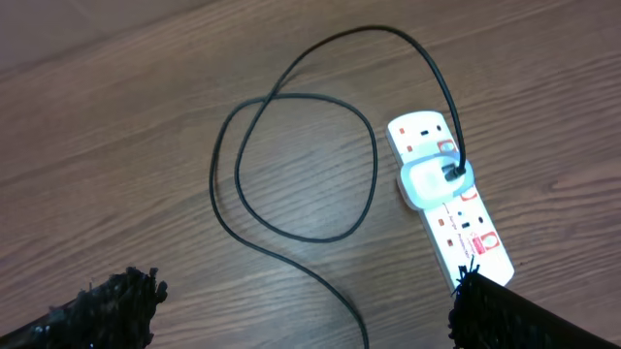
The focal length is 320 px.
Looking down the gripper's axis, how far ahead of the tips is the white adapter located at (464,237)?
7.8 inches
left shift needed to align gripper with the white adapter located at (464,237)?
No
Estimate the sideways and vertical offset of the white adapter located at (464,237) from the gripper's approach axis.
Right by 6.3 inches, down by 4.9 inches
